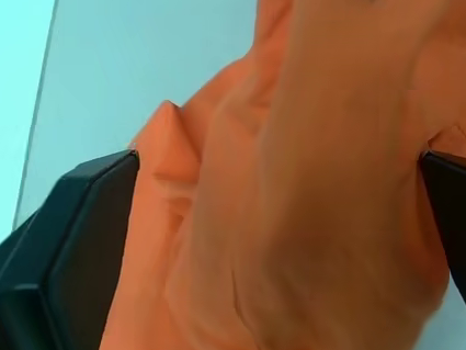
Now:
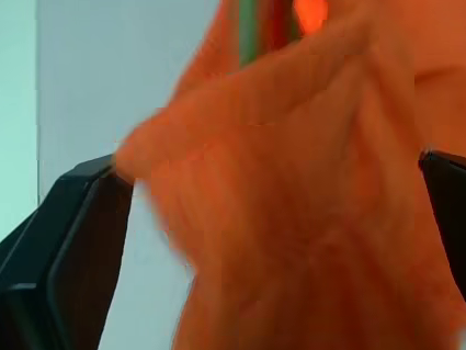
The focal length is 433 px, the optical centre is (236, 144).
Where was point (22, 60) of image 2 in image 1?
out of view
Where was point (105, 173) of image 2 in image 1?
on the gripper
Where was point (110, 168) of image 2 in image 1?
on the gripper
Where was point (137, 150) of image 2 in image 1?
moved
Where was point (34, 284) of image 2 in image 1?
on the gripper
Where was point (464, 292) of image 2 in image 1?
on the gripper
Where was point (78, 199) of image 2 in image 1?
on the gripper
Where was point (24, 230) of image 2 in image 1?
on the gripper
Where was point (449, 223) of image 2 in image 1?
on the gripper
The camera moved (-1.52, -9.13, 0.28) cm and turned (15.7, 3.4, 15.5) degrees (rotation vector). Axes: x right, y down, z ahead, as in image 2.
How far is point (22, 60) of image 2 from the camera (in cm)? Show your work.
Same point in image 1: out of view, so can't triangulate
Depth: about 43.7 cm
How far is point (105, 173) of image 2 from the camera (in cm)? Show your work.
Same point in image 1: it moves with the camera, so can't triangulate
Depth: about 8.3 cm
